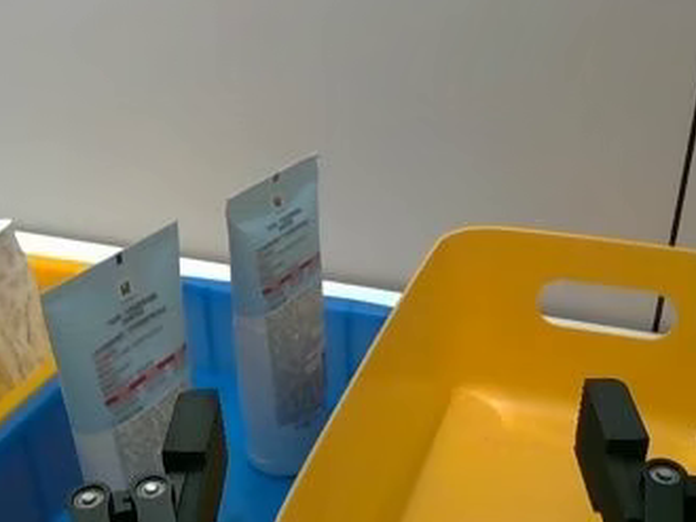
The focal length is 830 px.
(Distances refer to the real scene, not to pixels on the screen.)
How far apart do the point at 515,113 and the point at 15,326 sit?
0.335 metres

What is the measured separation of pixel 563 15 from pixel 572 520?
0.953ft

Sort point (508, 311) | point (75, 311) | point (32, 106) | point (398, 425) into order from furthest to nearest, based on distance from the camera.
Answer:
point (32, 106), point (508, 311), point (398, 425), point (75, 311)

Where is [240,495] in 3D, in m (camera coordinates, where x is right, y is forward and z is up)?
(-0.057, 0.431, -0.123)

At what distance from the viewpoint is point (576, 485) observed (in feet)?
1.417

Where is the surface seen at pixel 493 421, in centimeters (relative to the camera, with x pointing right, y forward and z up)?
(8.6, 48.4, -9.5)

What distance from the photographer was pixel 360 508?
0.349 metres

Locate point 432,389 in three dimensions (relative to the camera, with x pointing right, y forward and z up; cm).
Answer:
(4.8, 46.8, -7.3)

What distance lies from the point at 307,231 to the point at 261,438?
116mm

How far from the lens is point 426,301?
0.436 meters

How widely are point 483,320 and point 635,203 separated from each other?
0.440 feet

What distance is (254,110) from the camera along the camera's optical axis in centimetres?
59.8

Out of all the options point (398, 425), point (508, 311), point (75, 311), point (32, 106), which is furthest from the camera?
point (32, 106)

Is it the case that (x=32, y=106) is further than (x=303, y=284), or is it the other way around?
(x=32, y=106)

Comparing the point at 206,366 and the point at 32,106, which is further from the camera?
the point at 32,106

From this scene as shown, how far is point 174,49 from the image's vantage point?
598 millimetres

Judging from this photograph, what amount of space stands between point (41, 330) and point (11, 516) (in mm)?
146

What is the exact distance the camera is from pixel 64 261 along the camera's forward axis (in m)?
0.546

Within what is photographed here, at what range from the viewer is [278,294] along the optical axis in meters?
0.407

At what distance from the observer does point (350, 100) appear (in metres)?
0.567

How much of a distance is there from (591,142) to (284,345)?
0.243 metres

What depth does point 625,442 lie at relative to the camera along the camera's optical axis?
154mm

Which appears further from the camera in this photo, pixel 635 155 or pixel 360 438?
pixel 635 155
